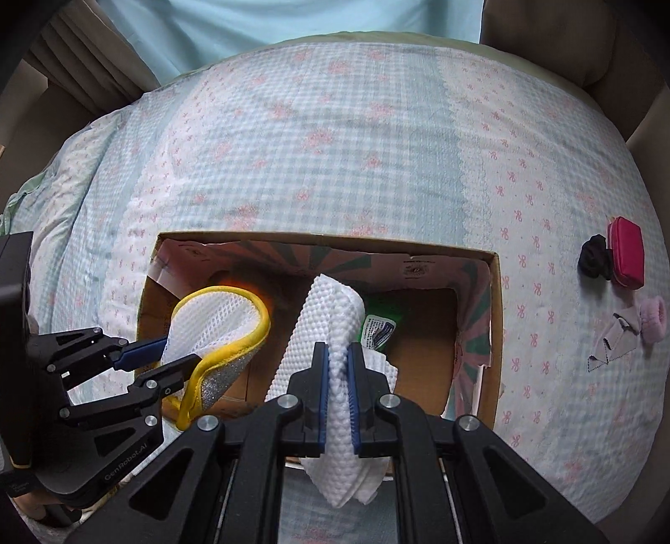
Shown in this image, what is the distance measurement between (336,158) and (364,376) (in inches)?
12.08

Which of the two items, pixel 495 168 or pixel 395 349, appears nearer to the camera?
pixel 395 349

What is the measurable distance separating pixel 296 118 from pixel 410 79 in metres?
0.217

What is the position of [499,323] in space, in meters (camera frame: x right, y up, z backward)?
(0.117, -0.035, -0.153)

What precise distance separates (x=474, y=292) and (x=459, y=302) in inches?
1.63

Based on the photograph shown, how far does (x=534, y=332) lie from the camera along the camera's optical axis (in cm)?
22.8

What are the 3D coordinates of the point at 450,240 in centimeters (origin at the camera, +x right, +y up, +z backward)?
(13.4, 3.7, -27.6)

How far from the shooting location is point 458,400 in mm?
192

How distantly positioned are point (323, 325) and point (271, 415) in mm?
73

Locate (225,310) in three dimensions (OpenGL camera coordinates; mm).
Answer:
(-81, -28, -177)

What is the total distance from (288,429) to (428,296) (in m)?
0.222

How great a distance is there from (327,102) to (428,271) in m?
0.335

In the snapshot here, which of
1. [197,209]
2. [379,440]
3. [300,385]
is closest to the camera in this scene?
[379,440]

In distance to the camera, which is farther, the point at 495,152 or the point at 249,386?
the point at 495,152

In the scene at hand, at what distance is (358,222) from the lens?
0.299m

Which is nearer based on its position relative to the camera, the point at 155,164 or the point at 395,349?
the point at 395,349

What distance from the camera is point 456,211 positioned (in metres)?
0.282

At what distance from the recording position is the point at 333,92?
0.368m

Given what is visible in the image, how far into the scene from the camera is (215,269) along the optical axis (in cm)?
28.8

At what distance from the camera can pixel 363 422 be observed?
67mm

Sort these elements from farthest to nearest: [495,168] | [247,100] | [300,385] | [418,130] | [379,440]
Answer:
[247,100] → [418,130] → [495,168] → [300,385] → [379,440]

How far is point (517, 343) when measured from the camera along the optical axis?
230 mm

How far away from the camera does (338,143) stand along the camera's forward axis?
0.334 meters
